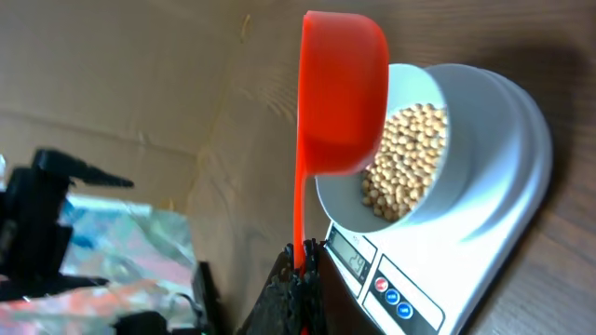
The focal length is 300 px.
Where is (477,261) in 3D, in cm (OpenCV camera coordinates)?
(11.5, 6.0, 19.0)

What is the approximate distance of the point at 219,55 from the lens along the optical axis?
891mm

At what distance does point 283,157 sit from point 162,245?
75.1cm

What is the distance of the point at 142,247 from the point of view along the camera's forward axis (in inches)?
40.02

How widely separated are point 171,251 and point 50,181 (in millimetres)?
836

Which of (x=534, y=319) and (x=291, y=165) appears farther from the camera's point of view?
(x=291, y=165)

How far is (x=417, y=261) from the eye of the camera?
0.225 metres

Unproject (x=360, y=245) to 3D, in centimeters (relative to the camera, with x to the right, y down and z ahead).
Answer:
(6.1, 7.4, 28.1)

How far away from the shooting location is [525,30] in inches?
8.61

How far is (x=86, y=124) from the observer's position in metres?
0.819

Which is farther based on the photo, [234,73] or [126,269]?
[126,269]

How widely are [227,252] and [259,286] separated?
6.38 inches

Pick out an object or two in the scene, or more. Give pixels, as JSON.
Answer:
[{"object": "red scoop", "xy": [340, 93]}]

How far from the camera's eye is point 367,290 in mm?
266

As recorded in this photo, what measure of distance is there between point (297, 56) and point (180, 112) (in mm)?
504

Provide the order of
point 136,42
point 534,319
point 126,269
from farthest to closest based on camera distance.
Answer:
point 126,269 > point 136,42 > point 534,319

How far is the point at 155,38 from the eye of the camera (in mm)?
813

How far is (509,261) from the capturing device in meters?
0.194
